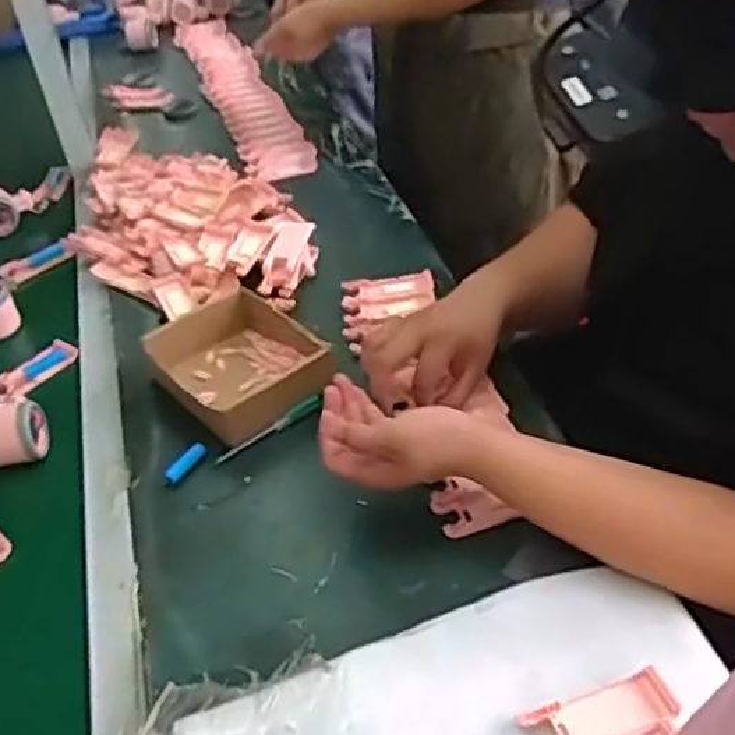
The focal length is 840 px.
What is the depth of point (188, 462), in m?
0.801
